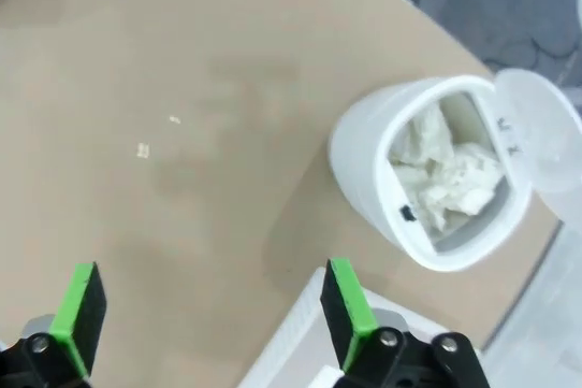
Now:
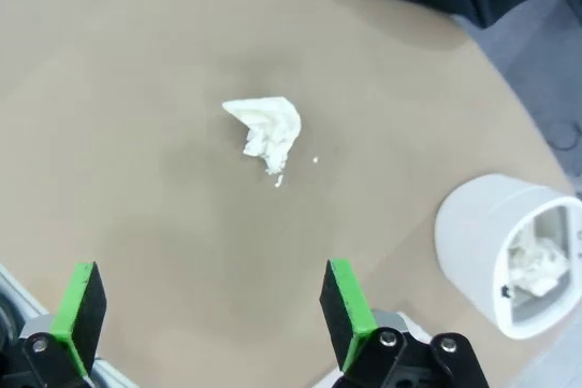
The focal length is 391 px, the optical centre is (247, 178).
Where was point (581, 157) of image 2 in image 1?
[547, 71]
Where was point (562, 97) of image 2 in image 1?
[512, 16]
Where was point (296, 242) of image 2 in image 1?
[178, 211]
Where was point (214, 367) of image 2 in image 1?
[141, 360]
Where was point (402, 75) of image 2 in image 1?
[246, 8]
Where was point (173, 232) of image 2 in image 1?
[60, 228]
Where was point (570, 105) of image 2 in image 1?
[523, 23]
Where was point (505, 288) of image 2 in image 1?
[406, 208]
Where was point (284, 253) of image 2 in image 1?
[168, 225]
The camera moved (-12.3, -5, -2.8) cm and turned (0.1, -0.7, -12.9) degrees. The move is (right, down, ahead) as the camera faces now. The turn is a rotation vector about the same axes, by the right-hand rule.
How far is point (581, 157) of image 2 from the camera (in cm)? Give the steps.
In image 1: (547, 71)
Lens distortion: too large to triangulate
Estimated depth: about 125.8 cm
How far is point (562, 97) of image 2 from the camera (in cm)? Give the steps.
In image 1: (512, 16)
Lens distortion: too large to triangulate
Estimated depth: about 122.1 cm
